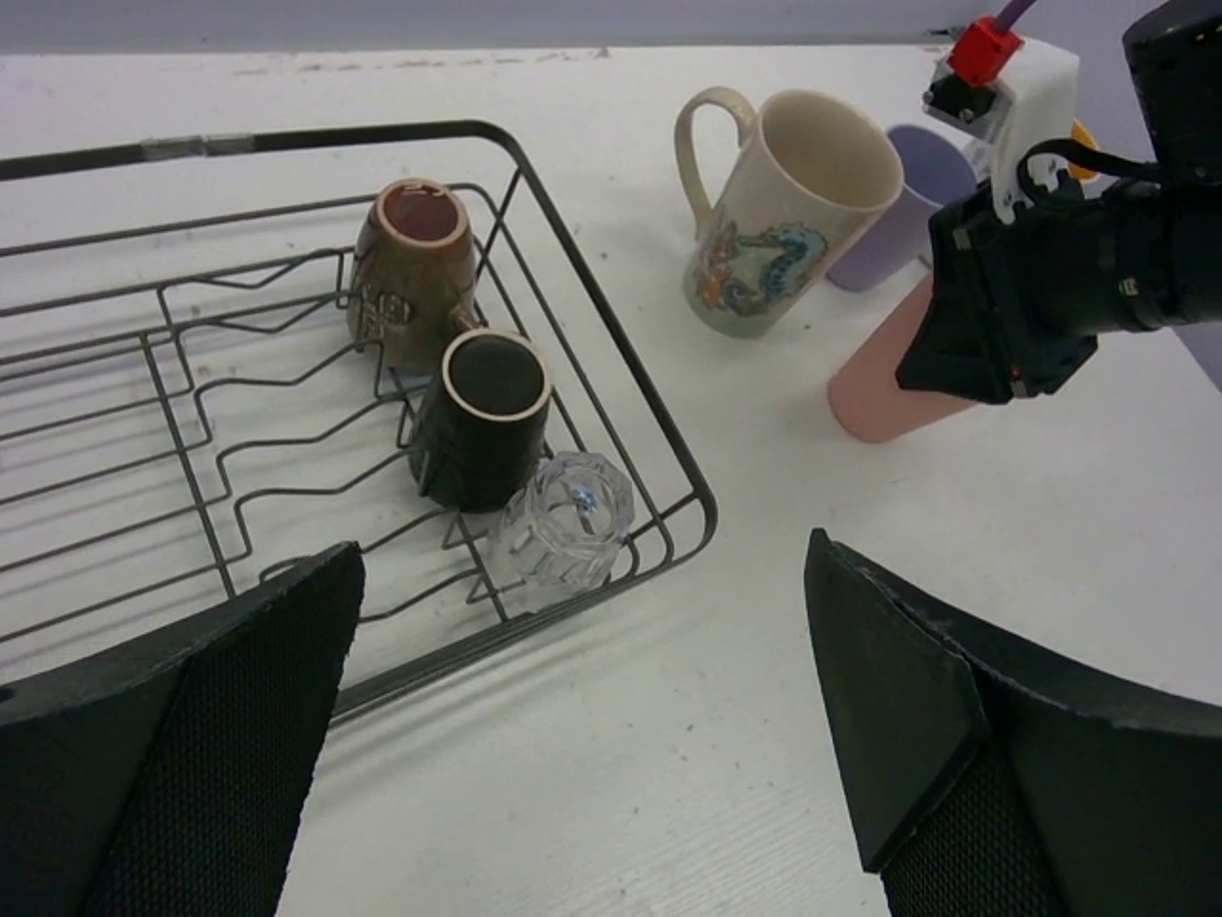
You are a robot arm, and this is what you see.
If depth keying removed only the more distant of the brown cup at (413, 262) and the lavender tumbler, would the lavender tumbler disappear from the picture?
[A] yes [B] no

A

If this photo were printed on thin paper and viewed through the back against a light, would the black mug appear to the right or left of the lavender tumbler?
[A] right [B] left

A

If something were placed exactly halfway between the lavender tumbler and the brown cup, would it appear to the left of the lavender tumbler?
[A] no [B] yes

B

In pixel coordinates with the origin at the top-left and y increasing downward, which has the larger y value: the black mug or the brown cup?
[A] the black mug [B] the brown cup

A

Which side of the brown cup would you tap to send it away from the middle of the picture, left or right?
[A] right [B] left

A

